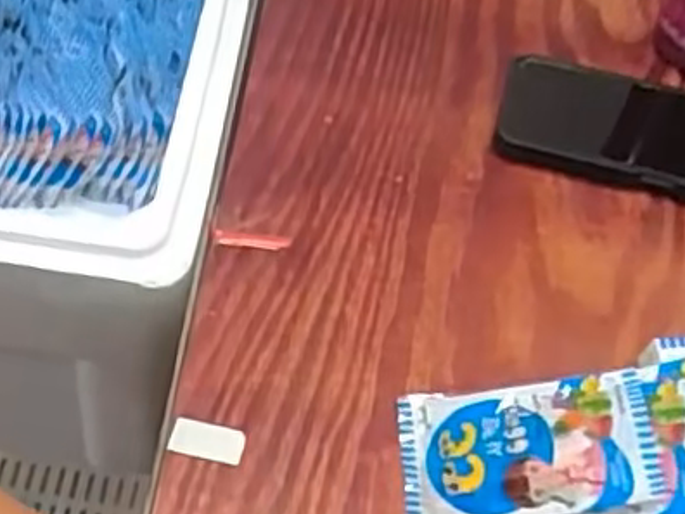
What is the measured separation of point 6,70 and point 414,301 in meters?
0.387

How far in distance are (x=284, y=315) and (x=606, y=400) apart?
0.155m

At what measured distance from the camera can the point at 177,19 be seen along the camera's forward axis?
0.788m

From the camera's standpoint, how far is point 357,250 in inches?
21.01

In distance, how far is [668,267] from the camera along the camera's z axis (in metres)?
0.552

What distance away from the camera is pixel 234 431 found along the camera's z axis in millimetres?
452

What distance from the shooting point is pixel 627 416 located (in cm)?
43.7

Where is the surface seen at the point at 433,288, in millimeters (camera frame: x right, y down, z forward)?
(45, 16, 524)

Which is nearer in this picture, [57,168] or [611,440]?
[611,440]

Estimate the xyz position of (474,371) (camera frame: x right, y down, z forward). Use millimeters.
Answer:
(61, 54, 488)

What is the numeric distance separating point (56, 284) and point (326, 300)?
135 millimetres

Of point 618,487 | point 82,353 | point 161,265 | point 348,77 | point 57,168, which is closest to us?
point 618,487

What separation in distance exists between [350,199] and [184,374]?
0.143 metres

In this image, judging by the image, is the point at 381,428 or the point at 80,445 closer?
the point at 381,428

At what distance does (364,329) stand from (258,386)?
6.4cm

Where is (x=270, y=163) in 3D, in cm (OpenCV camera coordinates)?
(-4.0, -5.1, 55.8)

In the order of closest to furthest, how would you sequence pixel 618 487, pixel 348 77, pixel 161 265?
1. pixel 618 487
2. pixel 161 265
3. pixel 348 77

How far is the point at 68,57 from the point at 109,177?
9.4 centimetres

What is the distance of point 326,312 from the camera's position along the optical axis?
0.506m

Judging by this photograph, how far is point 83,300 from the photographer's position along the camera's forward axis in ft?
1.646

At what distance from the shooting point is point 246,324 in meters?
0.494

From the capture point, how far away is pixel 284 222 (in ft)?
1.763

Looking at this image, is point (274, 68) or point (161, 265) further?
point (274, 68)
